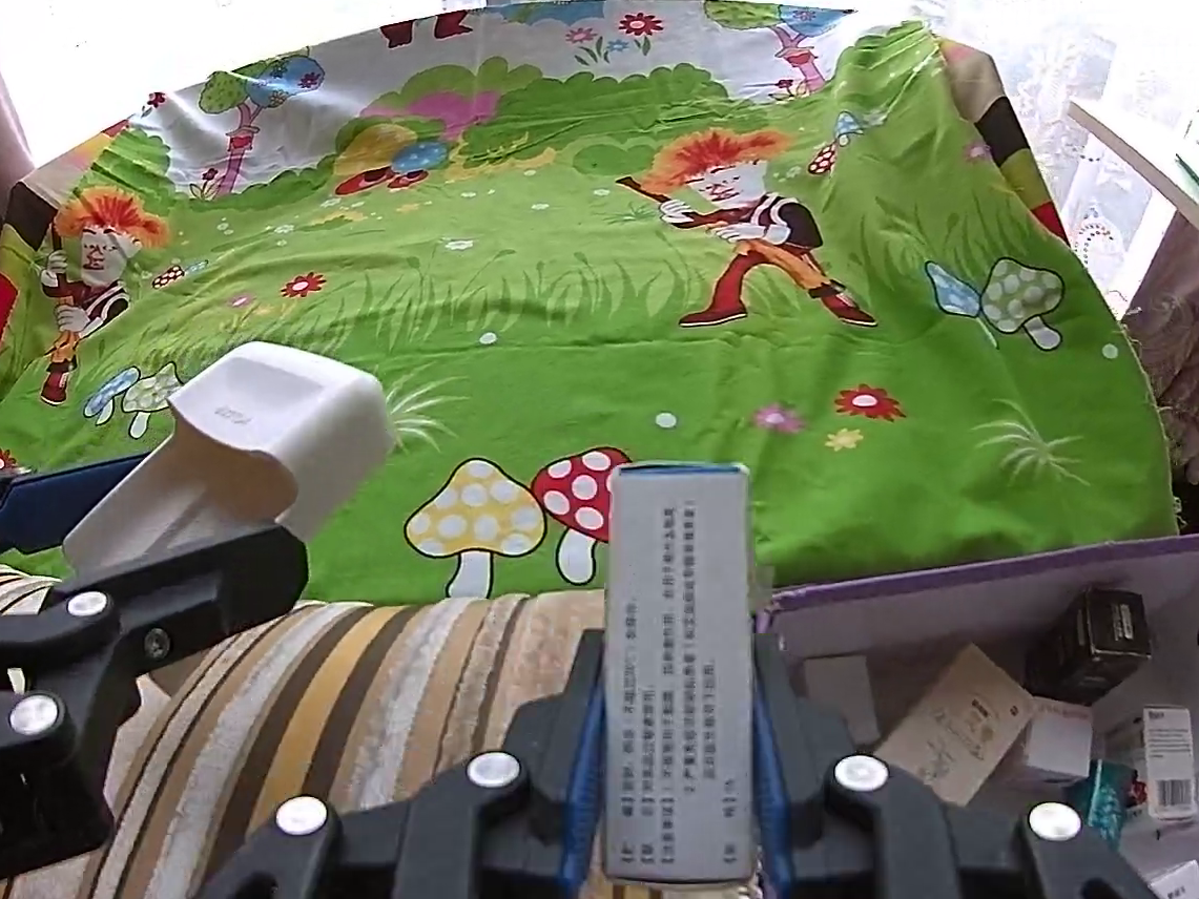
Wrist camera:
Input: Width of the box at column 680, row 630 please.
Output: My estimate is 0.023 metres.
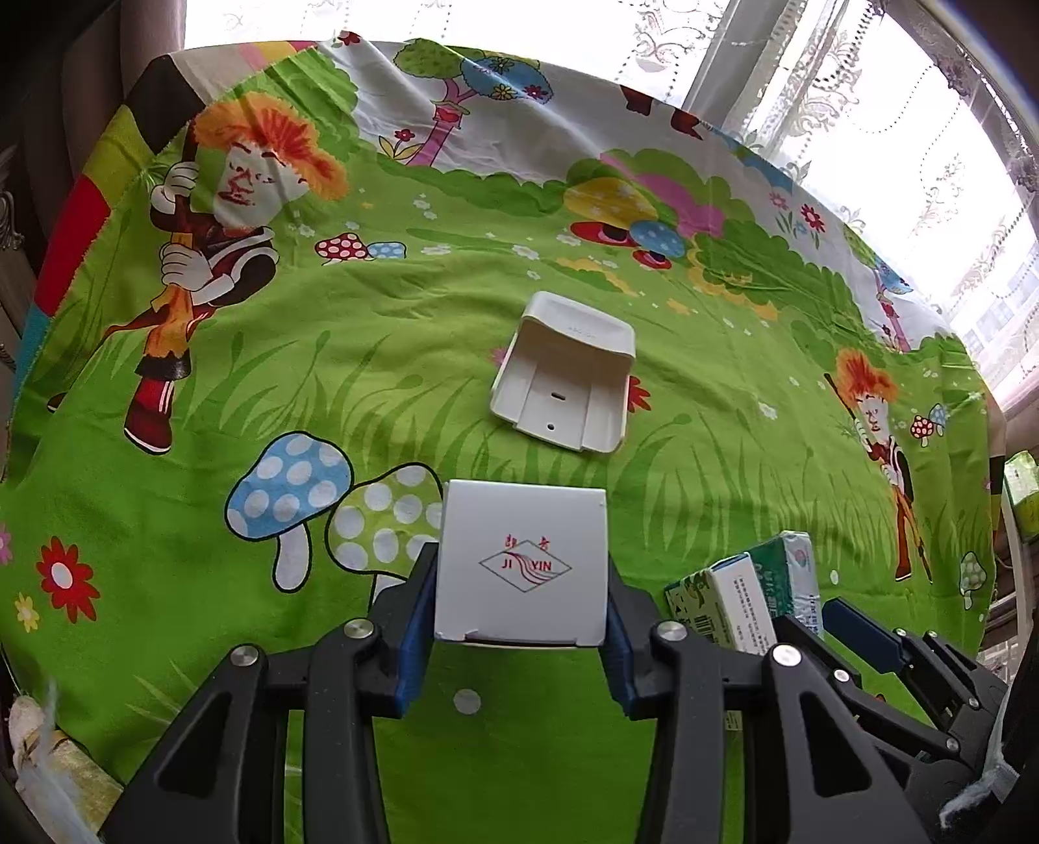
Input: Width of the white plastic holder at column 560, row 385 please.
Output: My estimate is 0.064 metres.
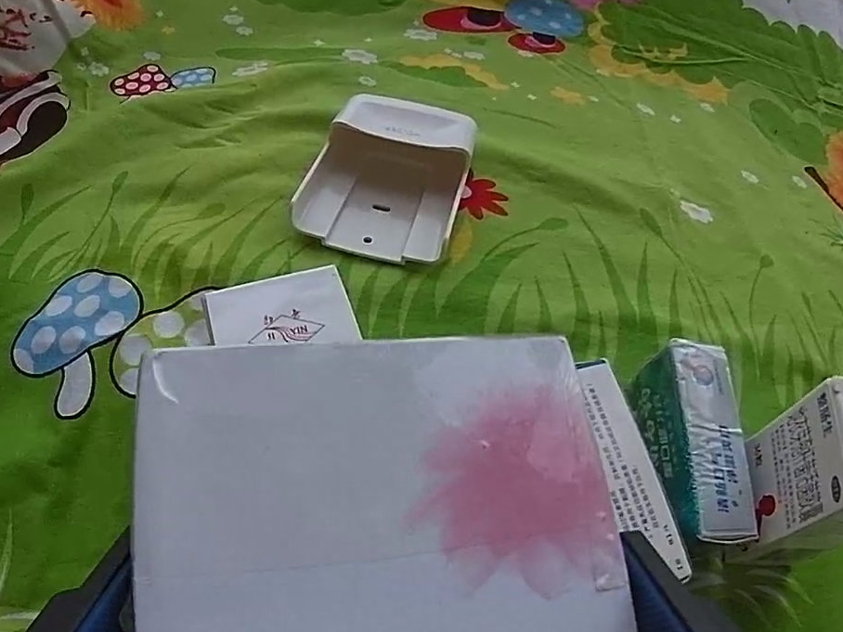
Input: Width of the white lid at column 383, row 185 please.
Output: My estimate is 0.064 metres.
